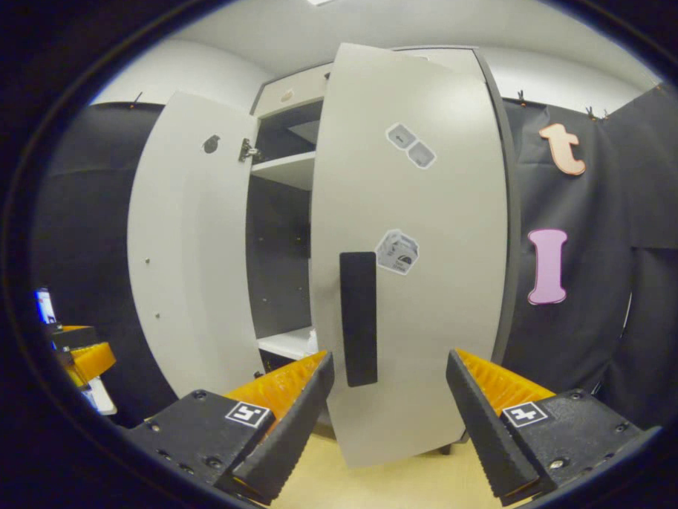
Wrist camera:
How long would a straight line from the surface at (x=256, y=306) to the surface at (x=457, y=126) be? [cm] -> 53.9 cm
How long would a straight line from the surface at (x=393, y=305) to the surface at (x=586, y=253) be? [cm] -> 85.5 cm
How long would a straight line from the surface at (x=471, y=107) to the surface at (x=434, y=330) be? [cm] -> 37.0 cm
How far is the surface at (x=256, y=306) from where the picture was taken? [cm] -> 50.7 cm
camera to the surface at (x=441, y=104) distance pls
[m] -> 0.256 m
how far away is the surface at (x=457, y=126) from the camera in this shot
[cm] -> 25.6 cm
